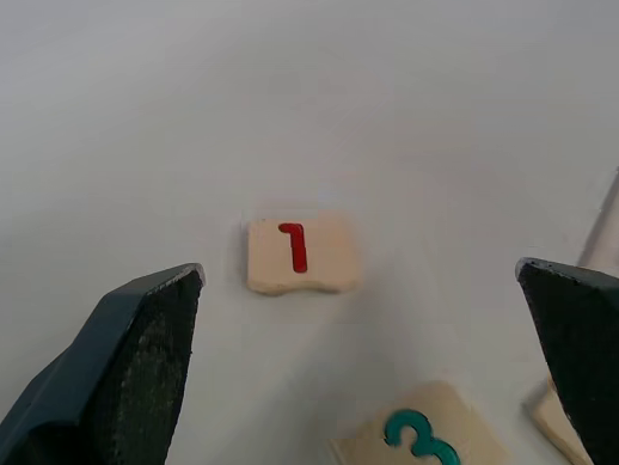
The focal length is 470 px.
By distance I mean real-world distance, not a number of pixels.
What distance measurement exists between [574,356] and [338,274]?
0.257ft

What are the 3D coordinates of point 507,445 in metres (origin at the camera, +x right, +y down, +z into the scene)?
(0.050, 0.054, 0.118)

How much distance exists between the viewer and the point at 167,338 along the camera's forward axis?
0.08 meters

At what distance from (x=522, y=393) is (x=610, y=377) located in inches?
2.40

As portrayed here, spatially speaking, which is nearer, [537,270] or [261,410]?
[537,270]

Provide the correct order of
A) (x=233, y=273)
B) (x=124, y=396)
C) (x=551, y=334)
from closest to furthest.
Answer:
(x=124, y=396) < (x=551, y=334) < (x=233, y=273)

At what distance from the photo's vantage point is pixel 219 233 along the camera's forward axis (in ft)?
0.52

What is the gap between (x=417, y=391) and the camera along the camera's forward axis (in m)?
0.13

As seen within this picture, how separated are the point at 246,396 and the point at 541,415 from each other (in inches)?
3.07

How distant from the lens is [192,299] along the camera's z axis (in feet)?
0.32

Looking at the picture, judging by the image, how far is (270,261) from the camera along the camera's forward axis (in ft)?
0.50

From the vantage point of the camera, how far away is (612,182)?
0.19 m

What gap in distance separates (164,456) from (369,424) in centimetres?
6.0

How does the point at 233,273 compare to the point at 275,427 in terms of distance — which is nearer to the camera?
the point at 275,427

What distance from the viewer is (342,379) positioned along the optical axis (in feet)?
0.42

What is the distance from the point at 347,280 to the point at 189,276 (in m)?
0.06

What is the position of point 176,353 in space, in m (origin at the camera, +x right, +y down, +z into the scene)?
(-0.024, 0.022, 0.085)

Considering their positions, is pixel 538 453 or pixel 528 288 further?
pixel 538 453

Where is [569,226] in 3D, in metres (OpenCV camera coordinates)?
(0.097, -0.002, 0.173)

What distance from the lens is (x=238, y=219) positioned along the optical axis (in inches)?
6.38

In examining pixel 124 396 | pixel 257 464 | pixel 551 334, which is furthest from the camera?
pixel 257 464

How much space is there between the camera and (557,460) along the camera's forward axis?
117mm

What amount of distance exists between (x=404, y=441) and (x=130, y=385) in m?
0.08
